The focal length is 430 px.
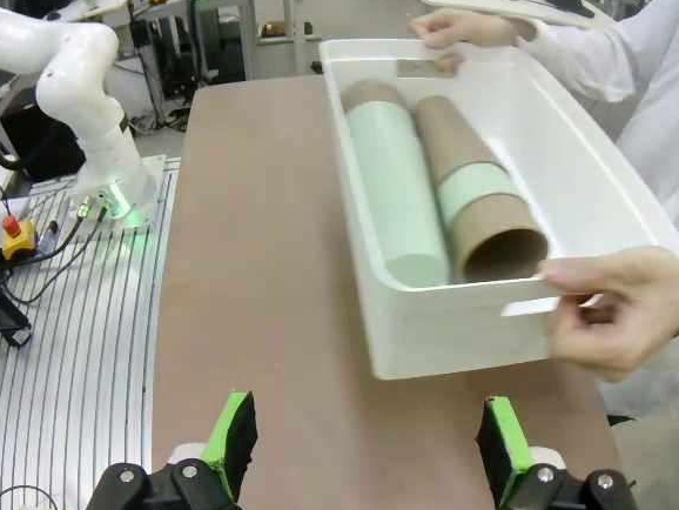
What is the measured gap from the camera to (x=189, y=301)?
58.6cm

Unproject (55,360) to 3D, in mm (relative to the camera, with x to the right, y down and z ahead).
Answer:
(-539, 193, 657)

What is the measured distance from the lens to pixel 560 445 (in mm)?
454

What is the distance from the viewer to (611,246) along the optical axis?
0.336m

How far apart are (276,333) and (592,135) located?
454mm

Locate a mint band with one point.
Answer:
(478, 194)

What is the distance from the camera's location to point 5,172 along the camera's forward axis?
2.758ft

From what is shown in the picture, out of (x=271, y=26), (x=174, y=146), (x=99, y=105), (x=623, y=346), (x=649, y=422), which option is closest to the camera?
(x=623, y=346)

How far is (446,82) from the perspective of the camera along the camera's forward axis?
49.3 centimetres

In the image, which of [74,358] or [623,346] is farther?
[74,358]

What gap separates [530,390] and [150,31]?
2.410 metres

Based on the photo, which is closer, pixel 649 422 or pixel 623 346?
pixel 623 346

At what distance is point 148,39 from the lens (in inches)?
77.27

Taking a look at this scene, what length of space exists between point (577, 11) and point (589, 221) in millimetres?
1910

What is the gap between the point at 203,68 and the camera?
7.390ft

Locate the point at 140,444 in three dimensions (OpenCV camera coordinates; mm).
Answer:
(-323, 303, 581)

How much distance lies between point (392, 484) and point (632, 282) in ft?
1.162

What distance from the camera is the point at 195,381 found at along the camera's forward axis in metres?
0.511
